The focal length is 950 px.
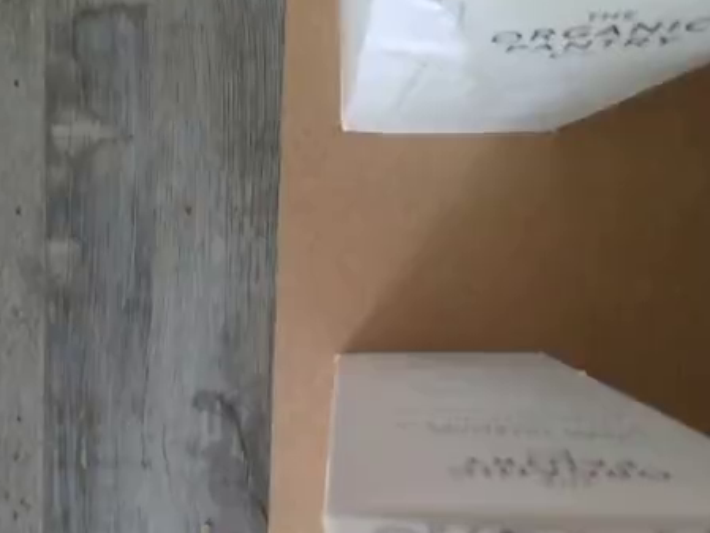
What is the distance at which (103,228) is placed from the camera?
1.194 ft

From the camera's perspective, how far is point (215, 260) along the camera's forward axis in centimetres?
36.7

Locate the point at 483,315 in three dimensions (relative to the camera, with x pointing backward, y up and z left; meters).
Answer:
(-0.299, -0.015, -0.040)

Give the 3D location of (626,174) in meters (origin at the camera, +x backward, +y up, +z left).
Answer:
(-0.298, 0.028, -0.084)

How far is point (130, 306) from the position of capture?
366mm

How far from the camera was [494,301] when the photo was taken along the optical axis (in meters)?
0.299

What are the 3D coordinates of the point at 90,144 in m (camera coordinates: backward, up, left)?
(-0.363, 0.047, 0.101)

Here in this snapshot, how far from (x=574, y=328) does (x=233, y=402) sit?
0.457 feet

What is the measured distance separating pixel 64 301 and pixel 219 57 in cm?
11.1

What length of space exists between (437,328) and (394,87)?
4.57 inches

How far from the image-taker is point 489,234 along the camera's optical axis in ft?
0.979

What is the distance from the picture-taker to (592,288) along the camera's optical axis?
0.981ft

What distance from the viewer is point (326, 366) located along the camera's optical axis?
29.9 cm

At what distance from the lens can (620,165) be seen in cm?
29.8

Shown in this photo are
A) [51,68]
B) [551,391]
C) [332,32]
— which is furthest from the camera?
[51,68]

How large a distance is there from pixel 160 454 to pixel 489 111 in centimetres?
20.5

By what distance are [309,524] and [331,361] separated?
5.1cm

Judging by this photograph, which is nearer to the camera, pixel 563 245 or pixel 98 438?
pixel 563 245

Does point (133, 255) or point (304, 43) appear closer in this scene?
point (304, 43)

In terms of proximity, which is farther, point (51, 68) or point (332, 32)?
point (51, 68)

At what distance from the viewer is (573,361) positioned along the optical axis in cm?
30.0

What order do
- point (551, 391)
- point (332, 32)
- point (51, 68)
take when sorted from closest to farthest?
point (551, 391) < point (332, 32) < point (51, 68)

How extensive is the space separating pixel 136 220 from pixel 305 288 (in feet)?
0.324
